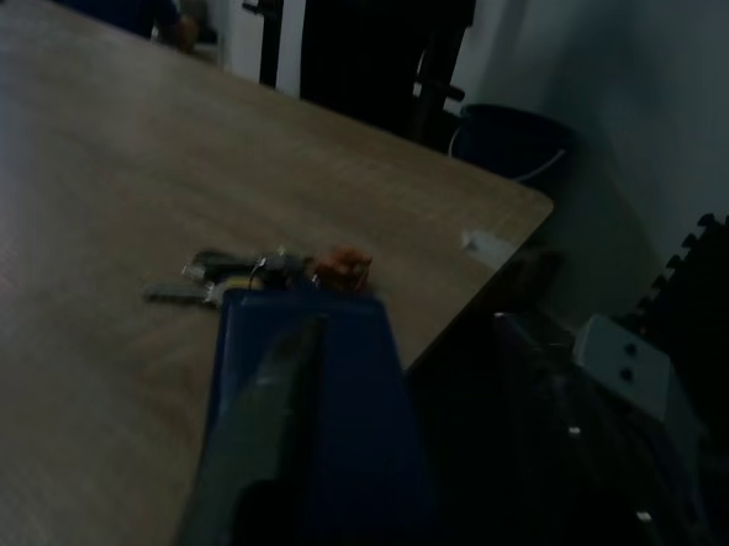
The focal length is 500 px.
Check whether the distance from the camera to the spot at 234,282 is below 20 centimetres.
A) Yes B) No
B
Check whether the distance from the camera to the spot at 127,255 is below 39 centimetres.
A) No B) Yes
B
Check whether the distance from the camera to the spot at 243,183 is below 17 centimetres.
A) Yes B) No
B
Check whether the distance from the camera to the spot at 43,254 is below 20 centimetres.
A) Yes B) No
B
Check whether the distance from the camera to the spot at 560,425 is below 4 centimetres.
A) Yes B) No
B
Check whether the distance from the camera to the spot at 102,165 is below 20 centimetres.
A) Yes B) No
B
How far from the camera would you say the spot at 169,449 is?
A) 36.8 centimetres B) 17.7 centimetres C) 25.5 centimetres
B
